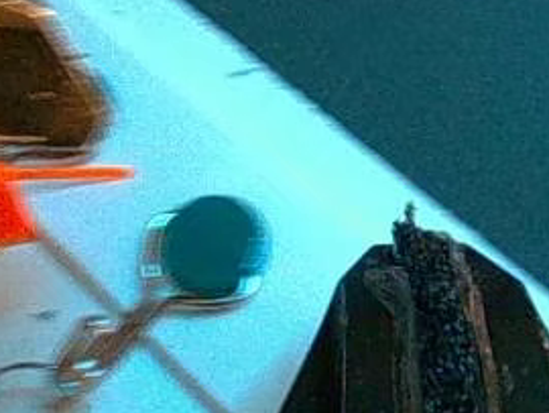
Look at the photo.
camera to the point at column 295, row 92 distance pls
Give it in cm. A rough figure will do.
Approx. 17 cm.

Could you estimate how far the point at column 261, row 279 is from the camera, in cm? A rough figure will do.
Approx. 13 cm.

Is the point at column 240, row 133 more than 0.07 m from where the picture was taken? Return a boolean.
True

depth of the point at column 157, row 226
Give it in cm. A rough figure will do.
Approx. 14 cm.

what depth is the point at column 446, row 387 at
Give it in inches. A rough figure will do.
Approx. 3 in.

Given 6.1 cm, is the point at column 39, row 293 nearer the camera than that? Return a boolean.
False

